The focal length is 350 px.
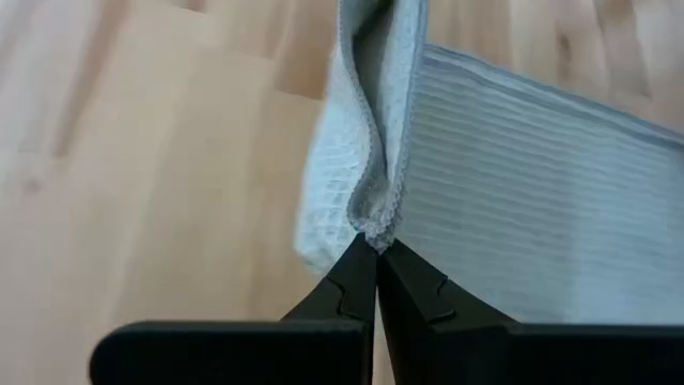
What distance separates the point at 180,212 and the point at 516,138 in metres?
0.214

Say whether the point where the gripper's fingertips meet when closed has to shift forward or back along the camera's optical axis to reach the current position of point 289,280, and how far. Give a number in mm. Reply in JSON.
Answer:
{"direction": "forward", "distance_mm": 68}

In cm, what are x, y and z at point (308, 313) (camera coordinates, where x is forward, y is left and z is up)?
(6.1, 0.6, -2.1)

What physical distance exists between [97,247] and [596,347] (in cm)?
19.3

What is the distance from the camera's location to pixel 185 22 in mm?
210

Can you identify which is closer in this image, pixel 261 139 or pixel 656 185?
pixel 261 139

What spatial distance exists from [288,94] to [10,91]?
0.142 meters

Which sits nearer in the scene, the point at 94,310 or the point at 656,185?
the point at 94,310

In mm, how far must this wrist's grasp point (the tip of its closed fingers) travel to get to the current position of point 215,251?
100

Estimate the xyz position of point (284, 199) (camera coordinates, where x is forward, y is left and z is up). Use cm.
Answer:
(18.9, 3.3, -0.2)

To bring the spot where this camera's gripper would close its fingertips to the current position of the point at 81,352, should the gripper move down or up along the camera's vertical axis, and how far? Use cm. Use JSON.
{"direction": "down", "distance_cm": 4.9}

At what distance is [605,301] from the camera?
0.209m

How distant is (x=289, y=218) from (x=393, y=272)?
11.5 centimetres

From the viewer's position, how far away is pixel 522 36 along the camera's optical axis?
11.08 inches

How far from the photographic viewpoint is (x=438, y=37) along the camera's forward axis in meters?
0.259

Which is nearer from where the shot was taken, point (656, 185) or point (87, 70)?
point (87, 70)

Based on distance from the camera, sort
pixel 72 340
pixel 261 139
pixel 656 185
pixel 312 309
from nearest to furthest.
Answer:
pixel 312 309, pixel 72 340, pixel 261 139, pixel 656 185

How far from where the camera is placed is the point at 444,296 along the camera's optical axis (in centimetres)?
6.6

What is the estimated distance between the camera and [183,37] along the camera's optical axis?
8.09 inches

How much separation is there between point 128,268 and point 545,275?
0.743 feet

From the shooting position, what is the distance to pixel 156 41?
20.2cm

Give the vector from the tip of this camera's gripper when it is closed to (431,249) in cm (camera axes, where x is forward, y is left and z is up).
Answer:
(8.8, -3.9, -1.2)

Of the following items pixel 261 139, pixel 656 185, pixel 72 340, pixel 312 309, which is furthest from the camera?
pixel 656 185

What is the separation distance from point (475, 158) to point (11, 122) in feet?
0.846

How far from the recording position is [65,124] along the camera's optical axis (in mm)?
179

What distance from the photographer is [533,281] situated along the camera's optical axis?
201 millimetres

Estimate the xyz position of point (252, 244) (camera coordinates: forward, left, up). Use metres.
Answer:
(0.179, 0.048, -0.025)
